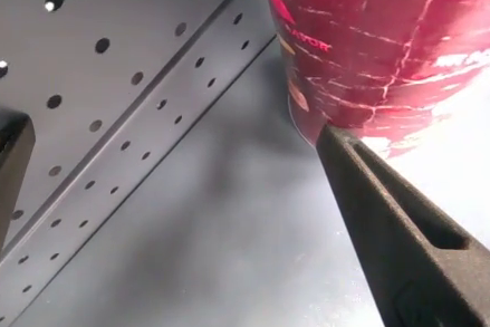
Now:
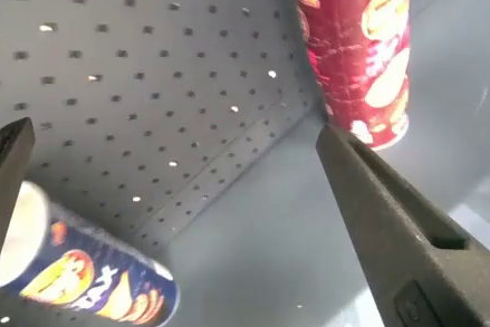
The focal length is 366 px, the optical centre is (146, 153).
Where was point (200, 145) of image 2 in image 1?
hidden
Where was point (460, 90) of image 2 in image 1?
out of view
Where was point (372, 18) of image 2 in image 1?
out of view
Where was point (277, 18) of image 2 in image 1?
out of view
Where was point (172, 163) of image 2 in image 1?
out of view
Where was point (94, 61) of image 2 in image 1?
out of view
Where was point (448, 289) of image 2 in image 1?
on the gripper
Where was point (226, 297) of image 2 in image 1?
out of view
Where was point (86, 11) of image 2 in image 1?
out of view
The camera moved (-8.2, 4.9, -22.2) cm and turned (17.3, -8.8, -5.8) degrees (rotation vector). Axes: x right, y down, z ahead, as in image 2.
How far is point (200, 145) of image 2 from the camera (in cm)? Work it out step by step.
Same point in image 1: hidden, so can't triangulate
Depth ≈ 34.7 cm
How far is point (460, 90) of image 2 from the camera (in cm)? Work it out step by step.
Same point in image 1: out of view, so can't triangulate
Depth ≈ 34.5 cm
